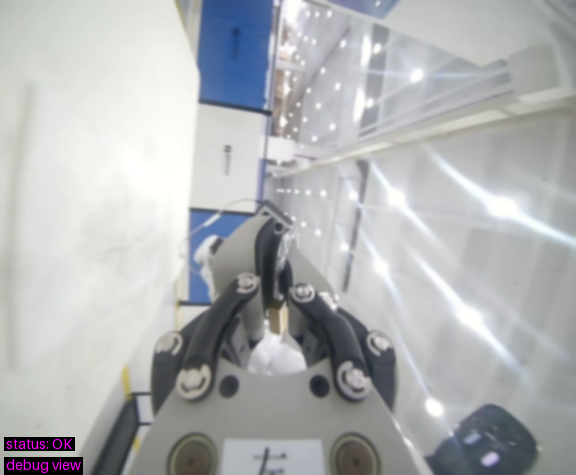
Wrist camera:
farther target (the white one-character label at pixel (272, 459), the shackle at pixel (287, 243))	shackle
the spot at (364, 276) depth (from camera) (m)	5.09
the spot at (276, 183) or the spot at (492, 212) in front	spot at (492, 212)
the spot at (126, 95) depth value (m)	0.24
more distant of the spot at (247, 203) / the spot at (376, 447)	spot at (247, 203)
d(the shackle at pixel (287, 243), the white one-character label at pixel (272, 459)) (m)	0.09
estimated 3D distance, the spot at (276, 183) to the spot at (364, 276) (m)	4.32
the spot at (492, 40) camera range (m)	2.10
